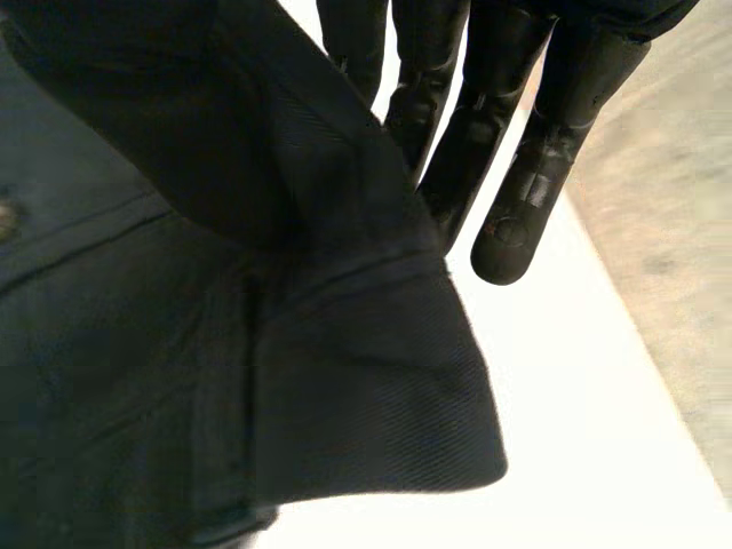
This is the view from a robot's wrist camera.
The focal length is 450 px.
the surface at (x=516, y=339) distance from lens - 46.9cm
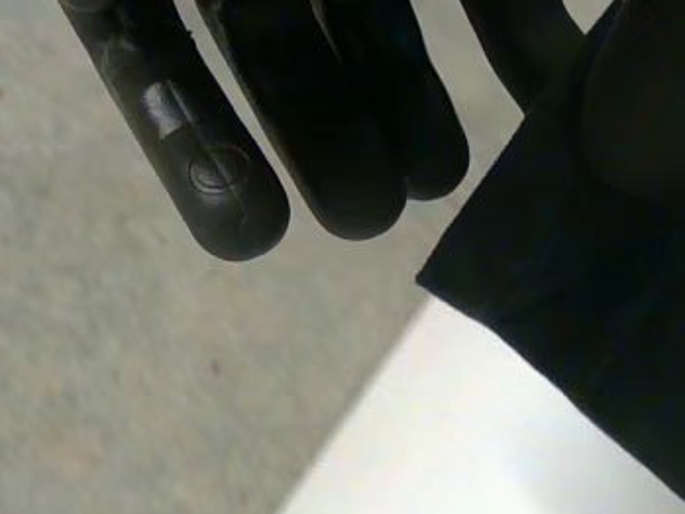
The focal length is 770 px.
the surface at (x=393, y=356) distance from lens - 57.0cm
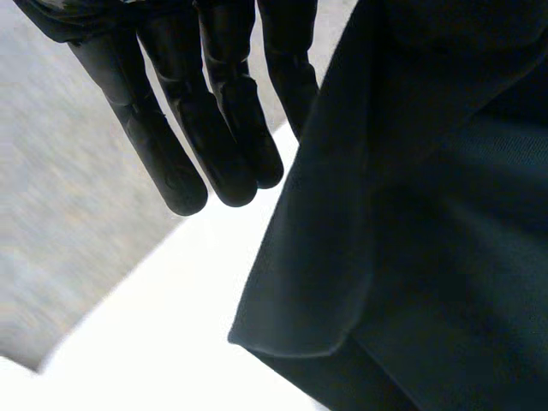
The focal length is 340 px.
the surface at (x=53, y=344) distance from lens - 62.5cm
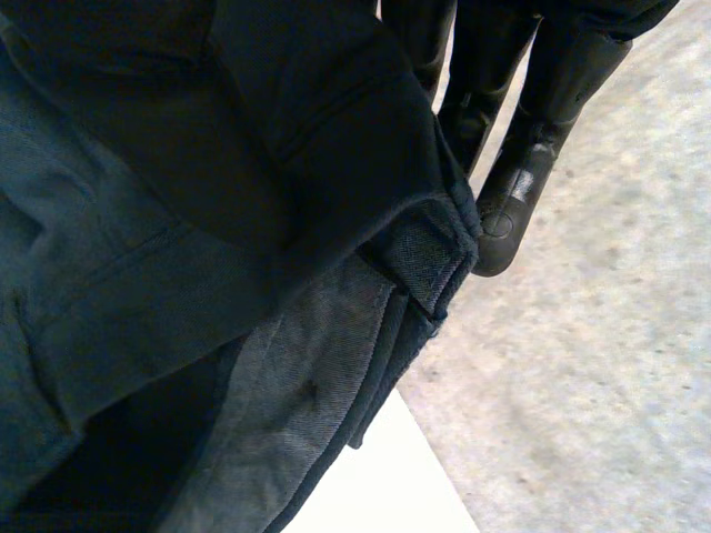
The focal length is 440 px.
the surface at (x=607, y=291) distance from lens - 59.9cm
